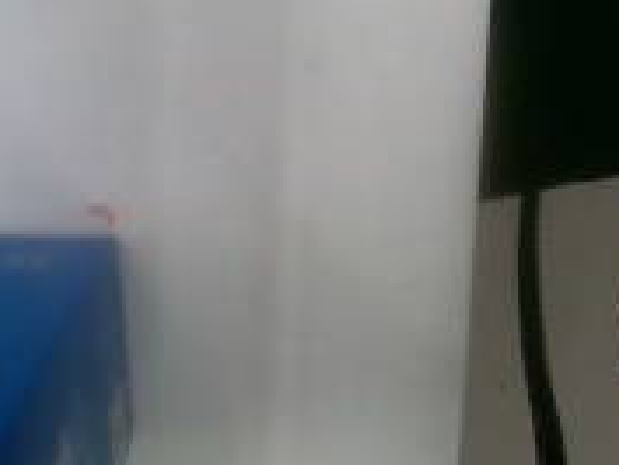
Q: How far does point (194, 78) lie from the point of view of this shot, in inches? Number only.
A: 11.1
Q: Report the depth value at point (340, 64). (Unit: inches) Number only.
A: 11.1
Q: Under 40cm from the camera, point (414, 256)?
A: yes
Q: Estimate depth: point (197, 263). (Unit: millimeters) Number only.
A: 310
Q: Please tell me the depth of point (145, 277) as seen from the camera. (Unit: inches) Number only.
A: 12.2
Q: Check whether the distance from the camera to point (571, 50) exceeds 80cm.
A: no
